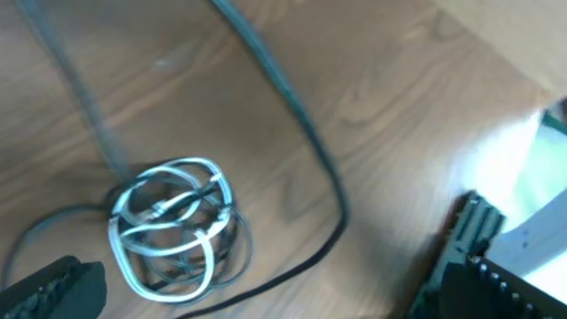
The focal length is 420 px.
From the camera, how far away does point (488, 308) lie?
7.4 centimetres

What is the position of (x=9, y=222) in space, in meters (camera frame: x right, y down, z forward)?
(-0.265, 0.061, 0.399)

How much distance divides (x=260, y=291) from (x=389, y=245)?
0.180 meters

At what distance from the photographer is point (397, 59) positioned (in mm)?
702

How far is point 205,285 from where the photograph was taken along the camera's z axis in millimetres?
436

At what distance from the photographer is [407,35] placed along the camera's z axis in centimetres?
74.1

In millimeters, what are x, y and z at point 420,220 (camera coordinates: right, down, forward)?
(183, 82, 567)

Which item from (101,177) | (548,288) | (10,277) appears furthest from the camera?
(101,177)

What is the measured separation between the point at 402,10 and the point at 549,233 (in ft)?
1.902

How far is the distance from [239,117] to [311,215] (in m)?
0.156

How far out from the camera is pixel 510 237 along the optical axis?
0.345 m

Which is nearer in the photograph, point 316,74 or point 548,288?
point 548,288

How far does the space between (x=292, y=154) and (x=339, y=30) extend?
0.265m

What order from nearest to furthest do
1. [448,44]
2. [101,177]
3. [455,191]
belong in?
[101,177] → [455,191] → [448,44]

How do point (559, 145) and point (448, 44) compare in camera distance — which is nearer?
point (448, 44)

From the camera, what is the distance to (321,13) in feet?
2.265

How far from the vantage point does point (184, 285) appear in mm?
430

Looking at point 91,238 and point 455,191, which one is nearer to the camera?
point 91,238

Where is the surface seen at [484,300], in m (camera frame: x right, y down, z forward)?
(0.036, 0.025, 0.076)

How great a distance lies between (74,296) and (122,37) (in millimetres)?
524

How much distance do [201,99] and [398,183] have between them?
0.292 metres

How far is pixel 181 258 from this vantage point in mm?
441

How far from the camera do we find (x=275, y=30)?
0.635m
